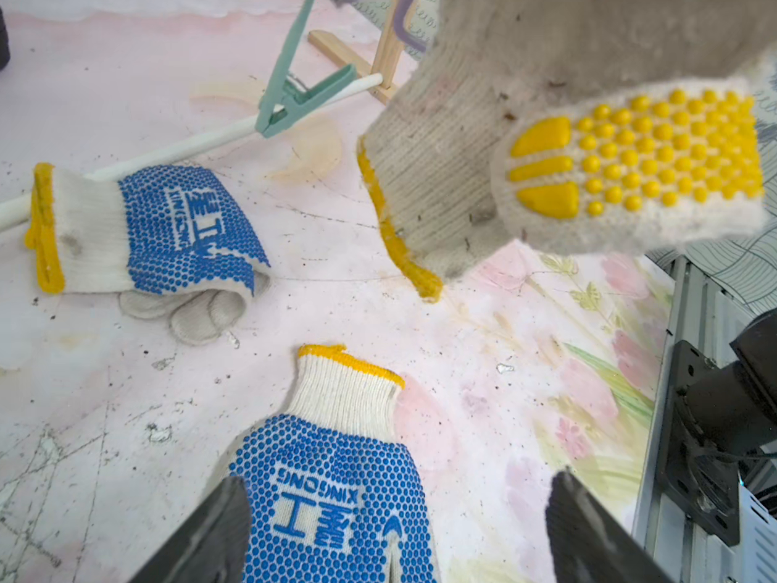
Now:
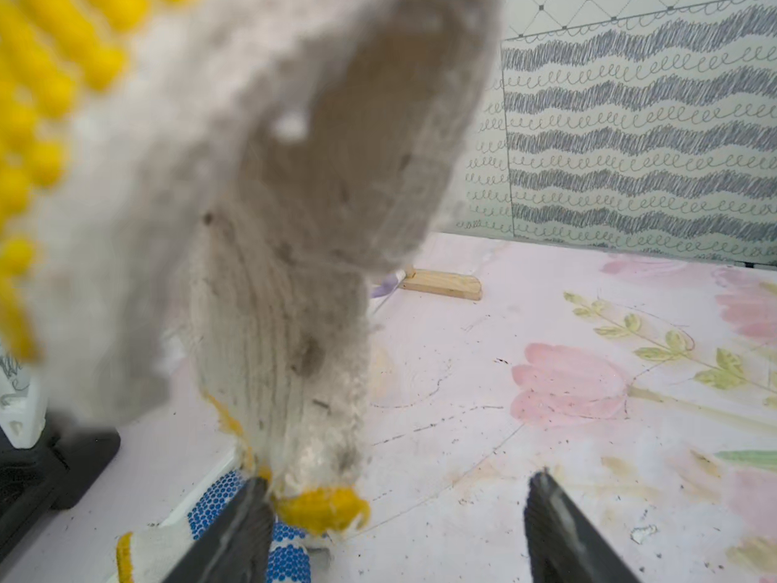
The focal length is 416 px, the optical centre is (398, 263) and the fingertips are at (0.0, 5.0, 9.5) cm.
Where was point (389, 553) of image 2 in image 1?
[316, 304]
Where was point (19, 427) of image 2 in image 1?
out of view
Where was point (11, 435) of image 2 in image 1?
out of view
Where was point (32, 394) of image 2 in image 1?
out of view
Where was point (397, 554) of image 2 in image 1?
[323, 308]
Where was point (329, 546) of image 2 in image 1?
[269, 276]
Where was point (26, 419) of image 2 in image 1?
out of view
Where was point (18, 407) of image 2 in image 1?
out of view
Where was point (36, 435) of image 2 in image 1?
out of view
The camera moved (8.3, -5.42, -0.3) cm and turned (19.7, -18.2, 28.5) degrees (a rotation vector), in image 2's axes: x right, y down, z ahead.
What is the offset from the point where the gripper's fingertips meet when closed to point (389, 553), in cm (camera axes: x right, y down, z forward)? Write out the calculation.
In image 1: (316, 304)
Lens distortion: small
Without the rotation = (316, 304) rotated by (-19.7, 18.2, -28.5) degrees = (515, 459)
Disparity in x = 515 - 389 = 126 px
Pixels from centre = 515 - 398 = 117 px
Depth = (focal length * move right - pixels from centre * move ahead) / disparity = (416 * 8.3 - 117 * (-0.3)) / 126 = (3452.8 - (-35.1)) / 126 = 3487.9 / 126 = 27.7 cm
Right of the camera ≈ -0.6 cm
Down from the camera ≈ 18.1 cm
From the fingertips = (right, down, depth) - fingertips = (-0.6, 18.1, 27.7) - (0.0, 5.0, 9.5) = (-0.6, 13.1, 18.2) cm
Is that point where the fingertips would close? no
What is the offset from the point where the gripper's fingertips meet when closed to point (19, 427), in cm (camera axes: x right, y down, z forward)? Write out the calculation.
In image 1: out of view, so can't triangulate
Depth by eye ≈ 24.0 cm
Right of the camera ≈ -21.9 cm
Down from the camera ≈ 8.9 cm
From the fingertips = (right, down, depth) - fingertips = (-21.9, 8.9, 24.0) - (0.0, 5.0, 9.5) = (-21.9, 3.9, 14.5) cm
Is that point where the fingertips would close? no
